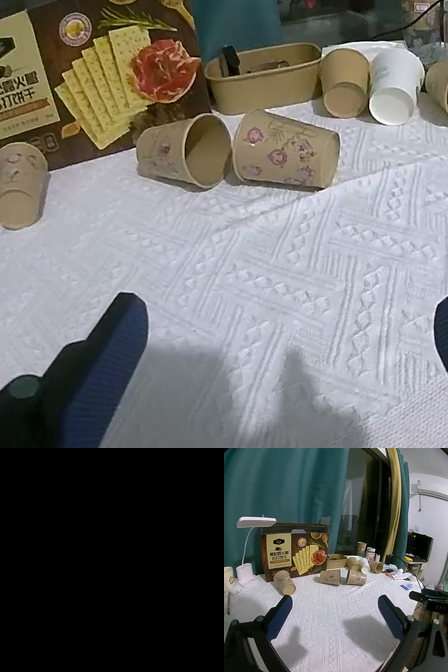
Give me the depth of the brown tray at (x=264, y=78). Answer: 21.6 in
Tell me how far into the scene the spot at pixel (x=5, y=324) sits, measured from the camera. Answer: 13.2 in
Estimate the camera's range to the spot at pixel (x=225, y=129). Answer: 17.7 in
Where along the depth axis is the spot at pixel (x=42, y=308), counting from the camera? Answer: 13.5 in
How far is the spot at pixel (x=349, y=90) from where the picture was taken? Answer: 19.0 in
